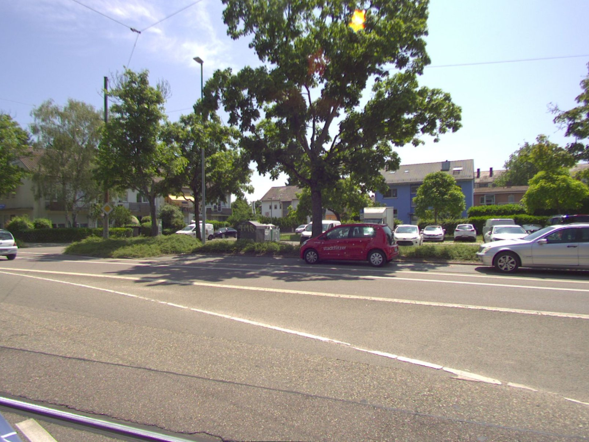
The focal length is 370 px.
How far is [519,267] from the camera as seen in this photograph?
11.2 m

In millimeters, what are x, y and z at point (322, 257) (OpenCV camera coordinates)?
(1003, 1290, 13440)

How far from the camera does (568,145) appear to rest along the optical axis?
1342 centimetres

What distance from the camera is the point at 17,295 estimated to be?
25.1 ft

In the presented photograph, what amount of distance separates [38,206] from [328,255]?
35.7 metres

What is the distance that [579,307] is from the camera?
6728 millimetres

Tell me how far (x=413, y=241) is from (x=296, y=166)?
853 cm

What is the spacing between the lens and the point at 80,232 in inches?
1300

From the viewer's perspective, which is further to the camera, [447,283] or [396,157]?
[396,157]

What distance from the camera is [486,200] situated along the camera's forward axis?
68.8 metres

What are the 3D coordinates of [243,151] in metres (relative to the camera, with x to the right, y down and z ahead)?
(-2.25, -2.97, 15.96)

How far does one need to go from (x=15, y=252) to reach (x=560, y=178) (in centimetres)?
3895

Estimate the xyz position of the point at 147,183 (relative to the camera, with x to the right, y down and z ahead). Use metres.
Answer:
(-8.59, -2.15, 20.99)

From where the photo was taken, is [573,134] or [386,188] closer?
[573,134]

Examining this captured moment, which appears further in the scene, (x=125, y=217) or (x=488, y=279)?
(x=125, y=217)

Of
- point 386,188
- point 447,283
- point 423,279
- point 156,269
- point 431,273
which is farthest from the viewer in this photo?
point 386,188

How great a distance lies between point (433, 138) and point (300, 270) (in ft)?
31.0

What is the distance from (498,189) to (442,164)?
1094 inches

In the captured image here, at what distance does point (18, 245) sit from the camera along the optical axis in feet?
49.3

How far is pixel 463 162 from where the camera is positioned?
53.8m

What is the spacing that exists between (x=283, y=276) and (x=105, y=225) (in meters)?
33.0

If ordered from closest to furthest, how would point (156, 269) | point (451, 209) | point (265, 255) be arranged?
point (156, 269), point (265, 255), point (451, 209)

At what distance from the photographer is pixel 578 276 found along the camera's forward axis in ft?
37.1
